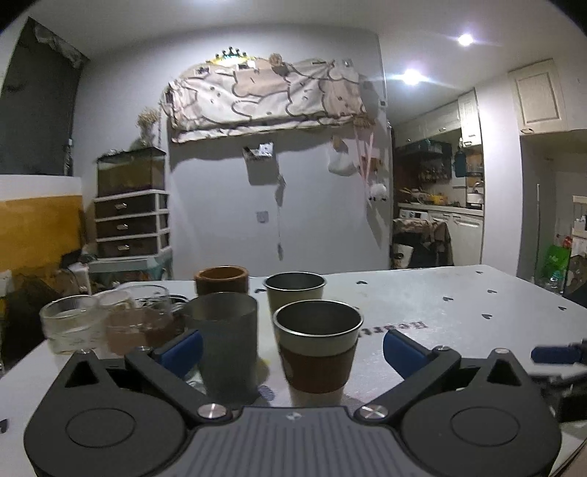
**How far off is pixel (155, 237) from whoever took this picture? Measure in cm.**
around 105.7 centimetres

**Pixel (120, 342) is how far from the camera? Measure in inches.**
around 8.0 inches

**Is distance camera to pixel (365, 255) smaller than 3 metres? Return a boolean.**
true

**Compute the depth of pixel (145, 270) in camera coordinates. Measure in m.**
around 1.000 metres

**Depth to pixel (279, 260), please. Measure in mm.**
around 1350 millimetres

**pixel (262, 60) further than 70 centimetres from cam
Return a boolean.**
true

